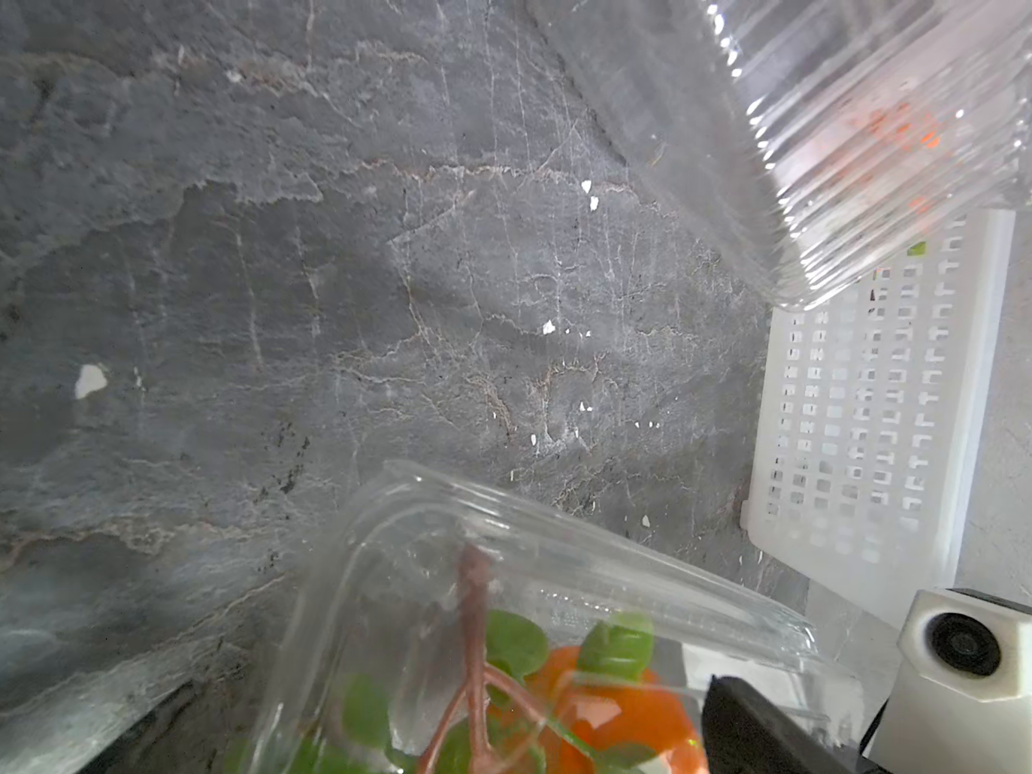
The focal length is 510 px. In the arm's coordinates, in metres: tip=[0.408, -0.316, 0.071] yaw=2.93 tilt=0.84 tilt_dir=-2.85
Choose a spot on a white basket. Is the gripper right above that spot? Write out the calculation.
White basket: at (879, 364)
Going straight down, the gripper lands at: (322, 621)
Error right in the image ≈ 0.302 m
Error up in the image ≈ 0.065 m
Image right, in the arm's axes = (cos(yaw), sin(yaw)) = (cos(2.93), sin(2.93)) = (-0.978, 0.210)
Image up, in the arm's axes = (-sin(yaw), cos(yaw)) = (-0.210, -0.978)
Move = error right * image right + error up * image up = 0.302 * (-0.978, 0.210) + 0.065 * (-0.210, -0.978) = (-0.309, 0.000) m
Goal = tip + move = (0.408, -0.316) + (-0.309, 0.000) = (0.099, -0.316) m
Length of the move = sqrt((-0.309)^2 + 0.000^2) = 0.309 m
Lined up (within 0.02 m)? 0.309 >= 0.02, so no
